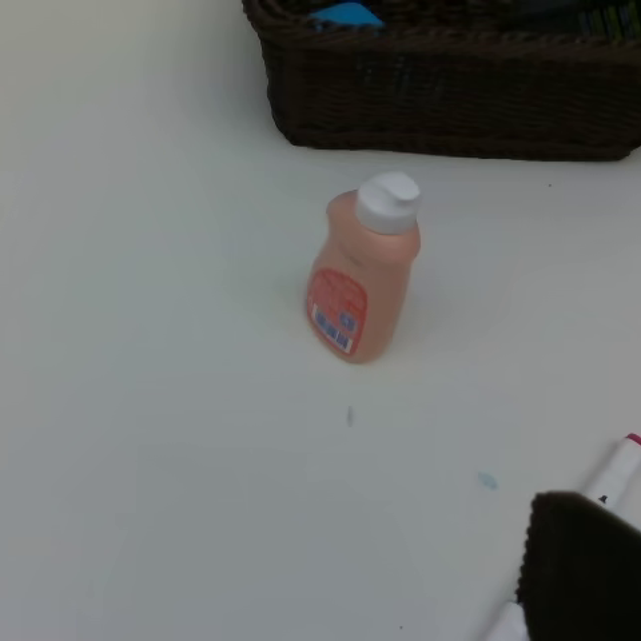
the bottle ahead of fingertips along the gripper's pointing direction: 25.4cm
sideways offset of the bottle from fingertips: right: 6.2cm
